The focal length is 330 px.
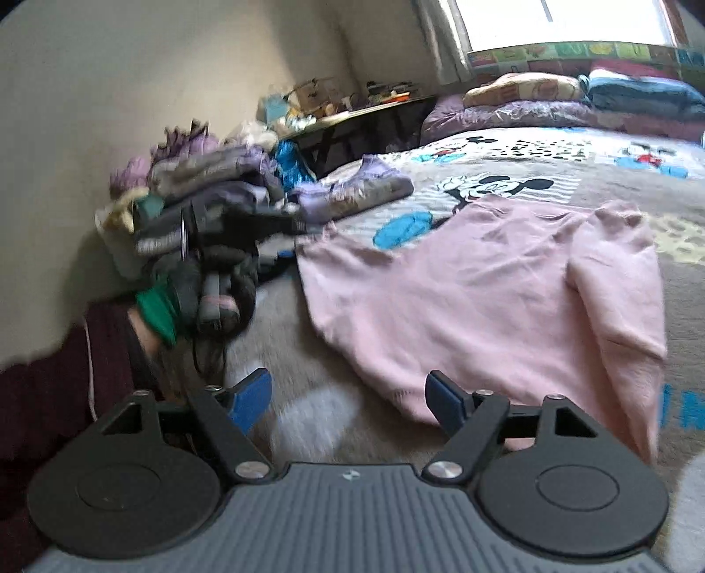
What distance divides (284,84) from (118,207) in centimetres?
130.9

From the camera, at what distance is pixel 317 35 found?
1728 mm

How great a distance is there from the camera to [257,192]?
0.562m

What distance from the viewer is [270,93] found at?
1.677 metres

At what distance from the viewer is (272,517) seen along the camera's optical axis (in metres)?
0.042

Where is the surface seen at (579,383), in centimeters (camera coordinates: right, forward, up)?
(14.4, 16.2, -5.4)

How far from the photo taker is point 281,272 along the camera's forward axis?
451 millimetres

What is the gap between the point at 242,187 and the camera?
0.542m

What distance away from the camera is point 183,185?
546 millimetres

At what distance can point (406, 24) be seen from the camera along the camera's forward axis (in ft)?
4.692

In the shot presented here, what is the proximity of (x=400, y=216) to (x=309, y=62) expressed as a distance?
76.01 inches

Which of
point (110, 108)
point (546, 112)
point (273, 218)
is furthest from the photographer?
point (110, 108)

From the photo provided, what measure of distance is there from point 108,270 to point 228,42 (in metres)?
1.471

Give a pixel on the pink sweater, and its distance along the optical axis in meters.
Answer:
(484, 290), 0.270 meters

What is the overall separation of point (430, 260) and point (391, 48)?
202.5 centimetres

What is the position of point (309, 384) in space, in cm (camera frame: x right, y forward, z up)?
(-3.1, 25.3, -7.0)

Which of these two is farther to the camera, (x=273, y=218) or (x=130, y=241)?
(x=130, y=241)

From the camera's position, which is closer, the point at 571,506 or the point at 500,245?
the point at 571,506
